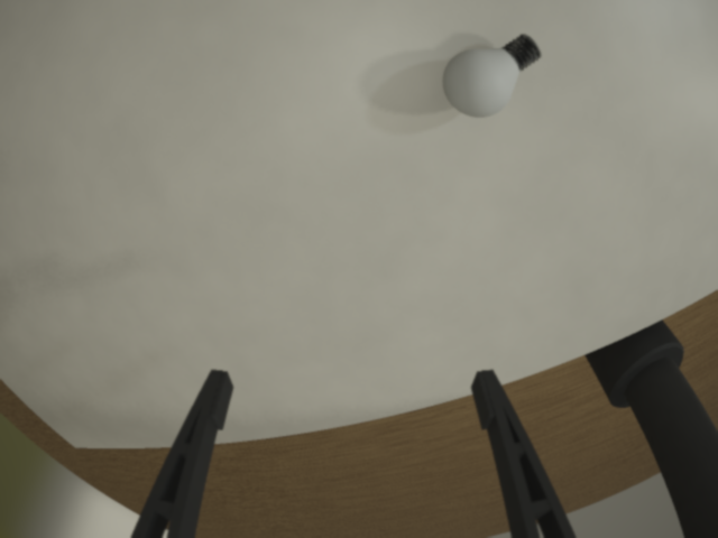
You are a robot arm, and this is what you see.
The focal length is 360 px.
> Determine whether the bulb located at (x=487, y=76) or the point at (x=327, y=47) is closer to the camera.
the bulb located at (x=487, y=76)
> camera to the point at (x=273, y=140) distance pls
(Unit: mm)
approx. 162 millimetres
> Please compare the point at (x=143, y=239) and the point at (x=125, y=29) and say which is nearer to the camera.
the point at (x=125, y=29)
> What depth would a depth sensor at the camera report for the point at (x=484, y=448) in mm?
approx. 1752 millimetres
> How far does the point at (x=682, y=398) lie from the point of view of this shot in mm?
approx. 187 millimetres
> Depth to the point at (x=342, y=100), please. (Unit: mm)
approx. 151 millimetres
